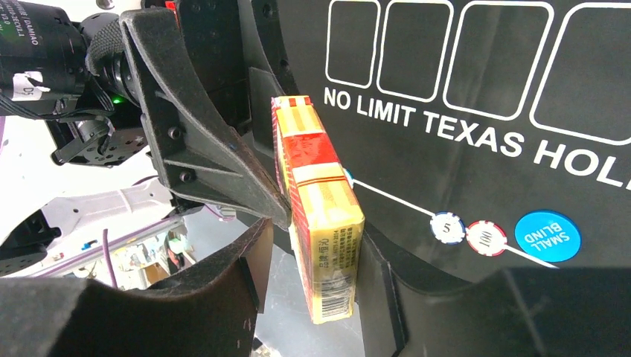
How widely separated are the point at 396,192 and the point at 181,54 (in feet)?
1.007

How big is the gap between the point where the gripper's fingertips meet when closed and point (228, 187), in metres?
0.063

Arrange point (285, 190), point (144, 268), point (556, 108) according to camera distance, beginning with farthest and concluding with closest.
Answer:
point (144, 268), point (556, 108), point (285, 190)

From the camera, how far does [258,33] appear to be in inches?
7.27

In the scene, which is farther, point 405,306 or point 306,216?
point 306,216

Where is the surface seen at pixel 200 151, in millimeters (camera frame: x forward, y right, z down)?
(184, -66, -17)

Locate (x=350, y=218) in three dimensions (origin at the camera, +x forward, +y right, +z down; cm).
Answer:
(11.0, 1.2, 1.2)

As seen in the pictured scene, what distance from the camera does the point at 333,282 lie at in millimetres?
129

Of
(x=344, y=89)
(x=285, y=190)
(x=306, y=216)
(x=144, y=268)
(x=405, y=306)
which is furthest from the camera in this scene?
(x=144, y=268)

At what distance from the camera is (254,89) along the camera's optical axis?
0.672 ft

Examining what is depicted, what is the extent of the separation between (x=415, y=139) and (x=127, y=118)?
0.281 meters

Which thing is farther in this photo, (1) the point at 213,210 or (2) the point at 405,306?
(1) the point at 213,210

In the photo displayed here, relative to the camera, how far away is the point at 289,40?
17.36 inches

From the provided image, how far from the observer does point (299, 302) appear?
65.3 cm

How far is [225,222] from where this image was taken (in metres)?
0.768

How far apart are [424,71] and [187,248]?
35.99 inches

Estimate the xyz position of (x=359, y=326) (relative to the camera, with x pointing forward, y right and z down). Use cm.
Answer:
(54.3, 7.3, 24.4)

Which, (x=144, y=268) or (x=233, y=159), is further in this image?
(x=144, y=268)

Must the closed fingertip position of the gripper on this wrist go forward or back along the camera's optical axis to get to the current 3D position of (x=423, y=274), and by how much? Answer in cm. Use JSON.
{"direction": "back", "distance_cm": 6.9}

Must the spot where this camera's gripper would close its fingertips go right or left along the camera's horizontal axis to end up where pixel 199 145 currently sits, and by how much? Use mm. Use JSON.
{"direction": "left", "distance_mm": 64}

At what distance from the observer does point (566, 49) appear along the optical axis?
247 mm

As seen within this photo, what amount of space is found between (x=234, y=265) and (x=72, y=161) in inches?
10.05

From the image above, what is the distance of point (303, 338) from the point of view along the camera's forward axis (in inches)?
27.32

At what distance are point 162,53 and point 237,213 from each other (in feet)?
1.930

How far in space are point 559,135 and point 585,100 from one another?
31mm

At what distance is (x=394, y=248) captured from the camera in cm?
10.2

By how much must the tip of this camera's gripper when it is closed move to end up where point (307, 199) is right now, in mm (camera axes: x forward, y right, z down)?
(-36, -1, -13)
